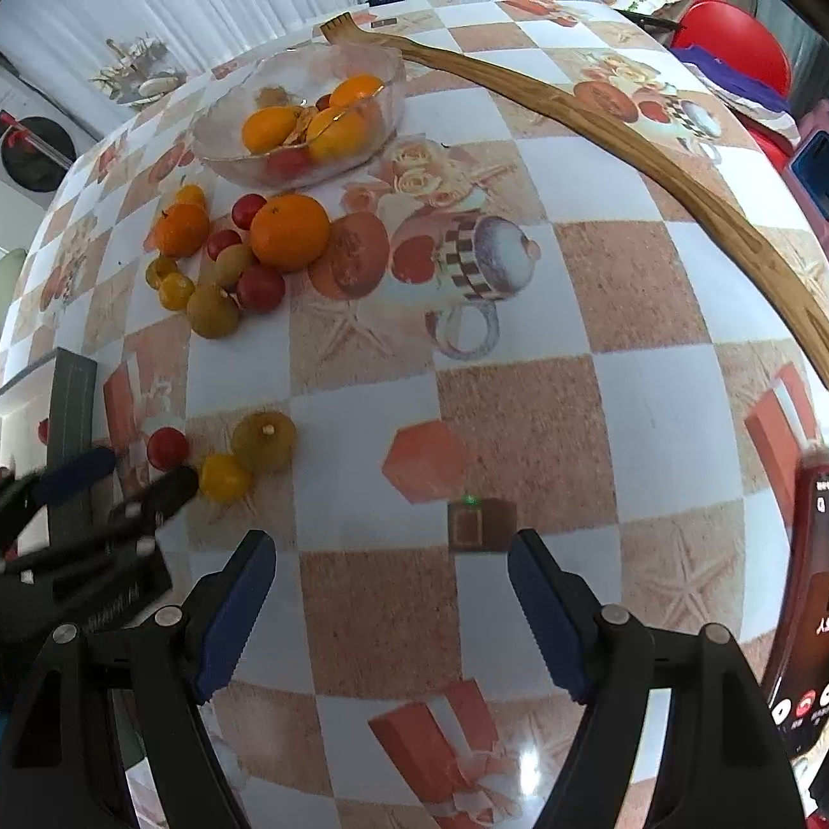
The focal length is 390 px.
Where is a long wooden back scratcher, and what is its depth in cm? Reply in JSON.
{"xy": [667, 174], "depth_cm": 12.9}
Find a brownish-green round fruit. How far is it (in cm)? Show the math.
Location: (263, 439)
Edges: (263, 411), (263, 472)
Size in the image = 472 − 411 = 61 px
Real size ≈ 2.4 cm
Distance from the camera = focal length × real size / size in the image = 390 × 2.4 / 61 = 15.3 cm
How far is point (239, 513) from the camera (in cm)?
16.6
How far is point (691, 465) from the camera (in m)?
0.121
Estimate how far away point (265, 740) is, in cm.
14.5
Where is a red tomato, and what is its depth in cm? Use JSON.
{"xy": [259, 286], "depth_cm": 16.3}
